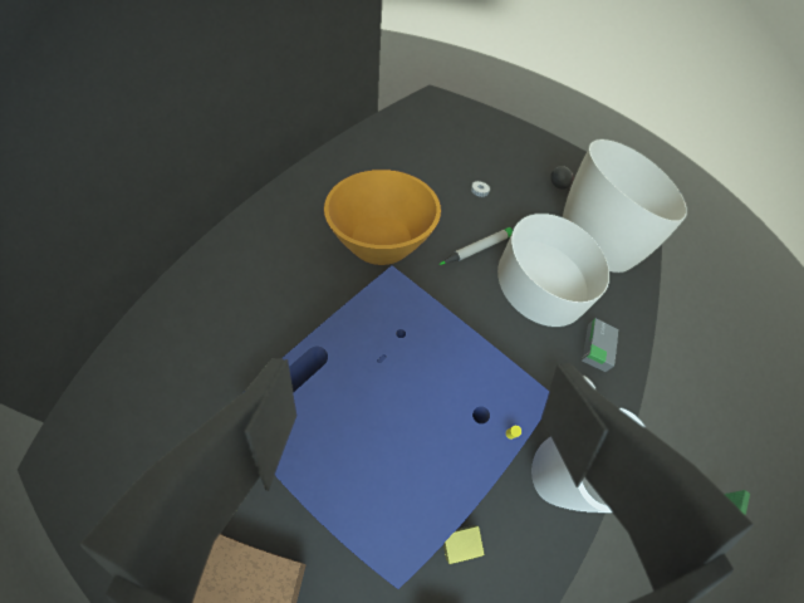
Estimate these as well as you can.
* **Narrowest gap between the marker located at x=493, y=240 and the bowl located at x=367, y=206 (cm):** 3 centimetres
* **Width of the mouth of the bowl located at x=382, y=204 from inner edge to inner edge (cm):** 12 centimetres
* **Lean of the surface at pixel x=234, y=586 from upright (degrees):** 72 degrees
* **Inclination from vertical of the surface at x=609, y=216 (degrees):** 2 degrees
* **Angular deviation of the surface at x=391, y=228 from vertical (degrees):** 90 degrees
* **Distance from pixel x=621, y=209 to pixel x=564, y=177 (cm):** 17 centimetres
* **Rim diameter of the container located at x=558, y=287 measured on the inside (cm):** 13 centimetres
